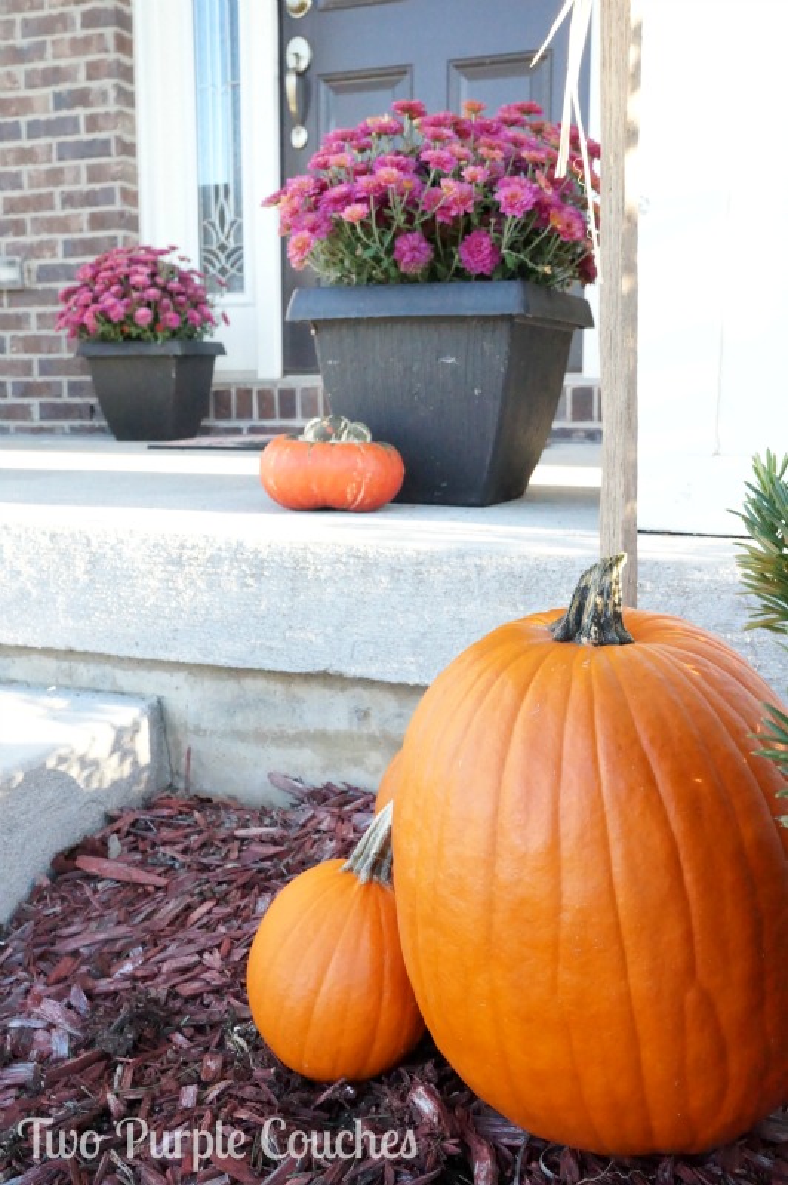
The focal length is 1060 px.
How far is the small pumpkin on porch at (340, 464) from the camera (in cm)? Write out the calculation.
Edges: (259, 463), (405, 465)
Actual size ~ 26.8 cm
Size in the image = sqrt((405 - 259)**2 + (465 - 463)**2) = 146 px
Distance = focal length * actual size / size in the image = 1060 * 26.8 / 146 = 194.6 cm
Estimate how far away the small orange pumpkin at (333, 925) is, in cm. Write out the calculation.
Edges: (390, 804), (318, 1081)
Actual size ~ 29.5 cm
Size in the image = sqrt((390 - 318)**2 + (1081 - 804)**2) = 286 px
Distance = focal length * actual size / size in the image = 1060 * 29.5 / 286 = 109.3 cm
